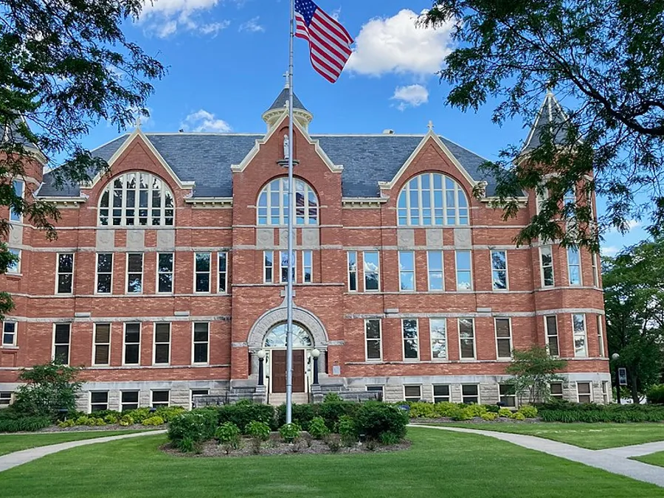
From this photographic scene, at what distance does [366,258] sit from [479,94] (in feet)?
85.4

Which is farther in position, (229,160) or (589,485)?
(229,160)

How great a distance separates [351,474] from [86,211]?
1050 inches

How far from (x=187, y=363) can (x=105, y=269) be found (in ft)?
21.5

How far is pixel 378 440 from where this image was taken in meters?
19.5

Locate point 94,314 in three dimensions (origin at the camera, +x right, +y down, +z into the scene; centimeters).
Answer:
(-1222, 338, 3532)

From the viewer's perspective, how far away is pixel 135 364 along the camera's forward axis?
35.2m

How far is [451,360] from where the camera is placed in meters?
36.6

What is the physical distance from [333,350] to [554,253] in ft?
41.1

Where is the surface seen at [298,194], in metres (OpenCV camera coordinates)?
(-1.78, -2.88, 36.74)

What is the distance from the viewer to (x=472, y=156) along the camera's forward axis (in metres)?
42.2

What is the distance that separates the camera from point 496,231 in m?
37.8

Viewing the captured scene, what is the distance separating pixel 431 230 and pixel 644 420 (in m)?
13.5

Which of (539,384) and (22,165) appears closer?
(22,165)

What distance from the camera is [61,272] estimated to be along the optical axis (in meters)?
35.6

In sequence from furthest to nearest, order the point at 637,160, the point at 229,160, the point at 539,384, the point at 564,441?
1. the point at 229,160
2. the point at 539,384
3. the point at 564,441
4. the point at 637,160

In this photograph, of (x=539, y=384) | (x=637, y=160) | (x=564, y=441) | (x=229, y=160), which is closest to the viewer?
(x=637, y=160)

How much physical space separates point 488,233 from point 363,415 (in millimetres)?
20655

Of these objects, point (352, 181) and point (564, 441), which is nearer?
point (564, 441)

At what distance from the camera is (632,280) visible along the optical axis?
4194cm

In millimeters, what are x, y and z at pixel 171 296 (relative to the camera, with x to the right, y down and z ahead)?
(-8333, 2453, 35802)

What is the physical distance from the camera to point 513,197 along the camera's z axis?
42.5 feet

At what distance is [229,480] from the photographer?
13.2 meters
